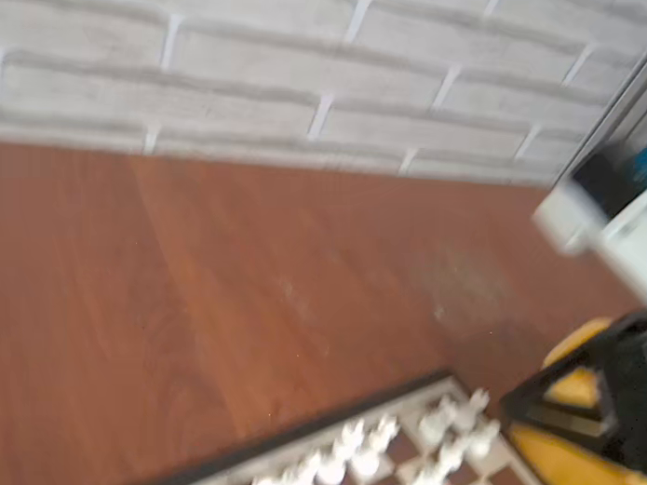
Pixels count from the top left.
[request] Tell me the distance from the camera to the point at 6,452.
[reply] Around 317 millimetres.
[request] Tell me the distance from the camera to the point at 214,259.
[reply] Around 512 millimetres.
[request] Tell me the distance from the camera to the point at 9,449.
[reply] Around 319 millimetres.
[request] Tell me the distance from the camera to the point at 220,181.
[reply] Around 597 millimetres.
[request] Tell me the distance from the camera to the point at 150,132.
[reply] Around 584 millimetres.
